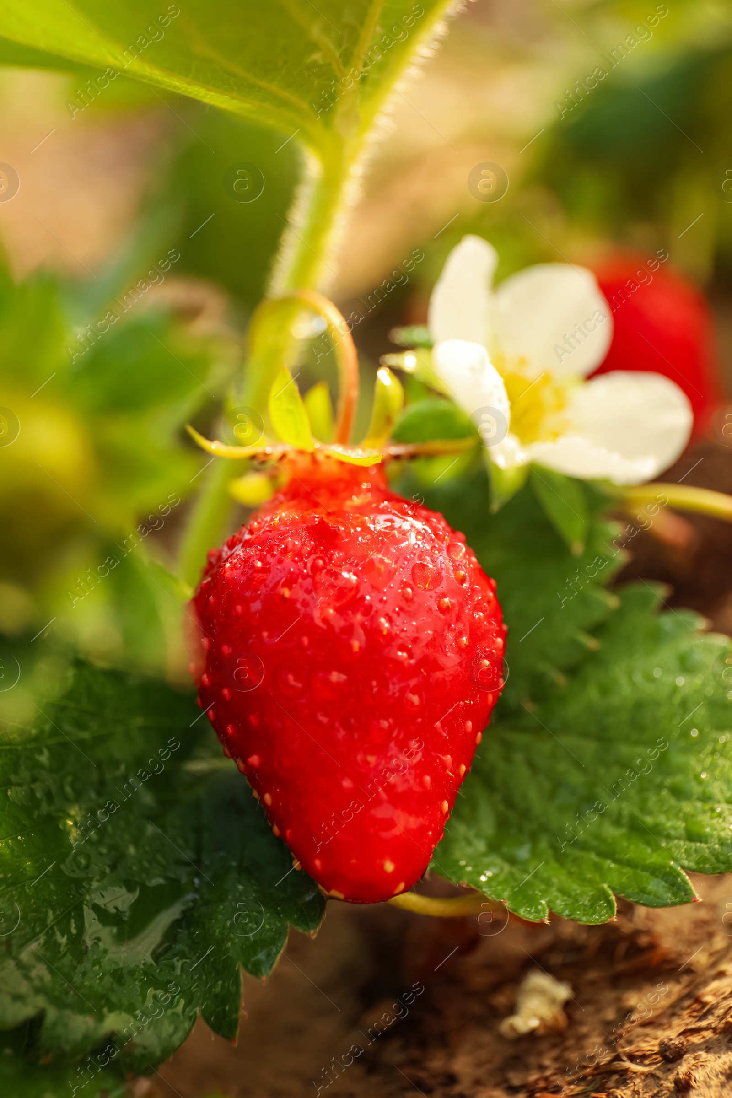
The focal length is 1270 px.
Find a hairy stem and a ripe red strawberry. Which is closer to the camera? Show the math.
Hairy stem: at (278, 325), depth ≈ 11.5 cm
Ripe red strawberry: at (350, 672), depth ≈ 9.1 cm
Comparison: 9.1 < 11.5
Closer to the camera: ripe red strawberry
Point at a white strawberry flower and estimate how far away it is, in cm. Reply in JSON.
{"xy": [548, 372], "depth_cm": 11.9}
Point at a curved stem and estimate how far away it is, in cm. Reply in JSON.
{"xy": [341, 359], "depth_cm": 10.4}
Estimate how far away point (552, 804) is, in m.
0.10
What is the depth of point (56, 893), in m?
0.09
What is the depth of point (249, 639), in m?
0.09
